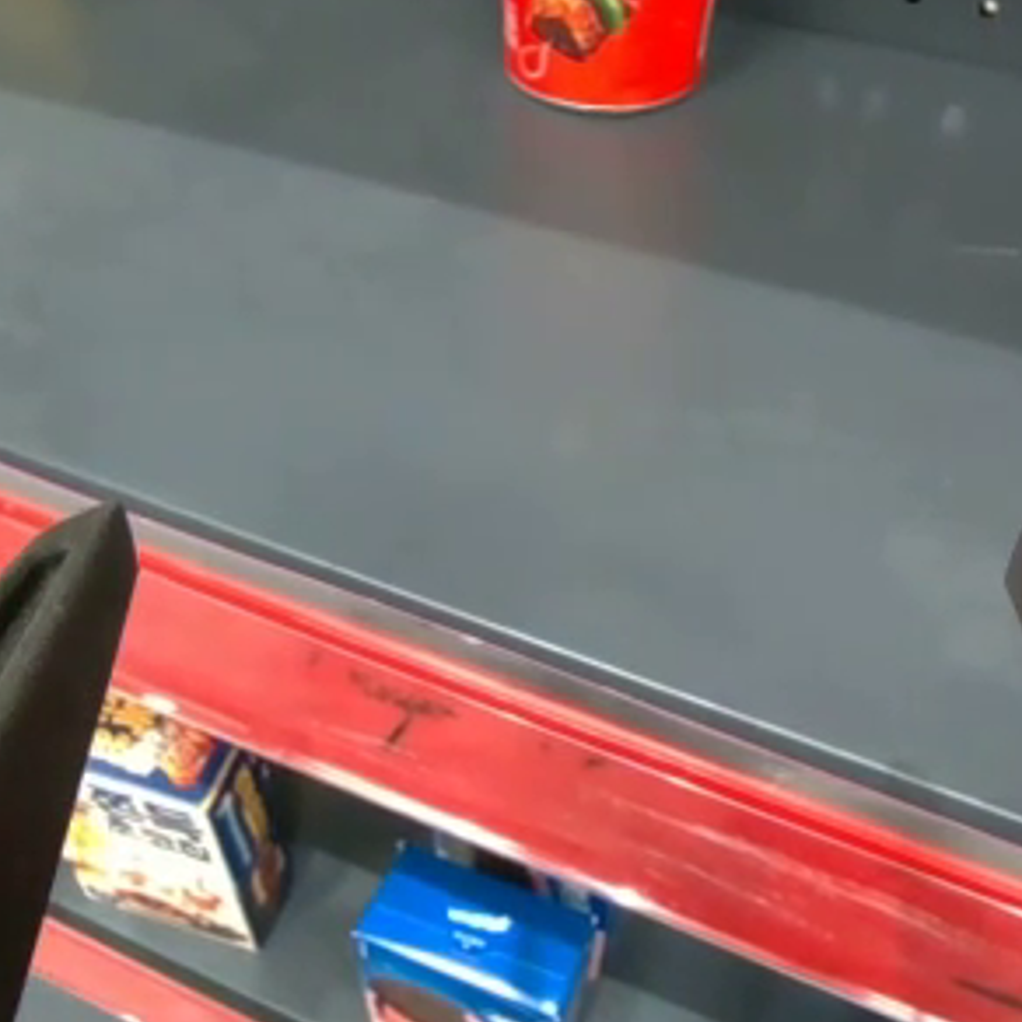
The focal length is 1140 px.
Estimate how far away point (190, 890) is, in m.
0.54
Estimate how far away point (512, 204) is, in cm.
34.8
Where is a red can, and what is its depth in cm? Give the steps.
Pixel: (610, 8)
Opposite edges: (505, 31), (708, 31)
Apparent size = 708 − 505 = 203 px
Actual size ≈ 6.7 cm
Distance = focal length × actual size / apparent size = 1140 × 6.7 / 203 = 37.6 cm
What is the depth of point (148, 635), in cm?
28.8
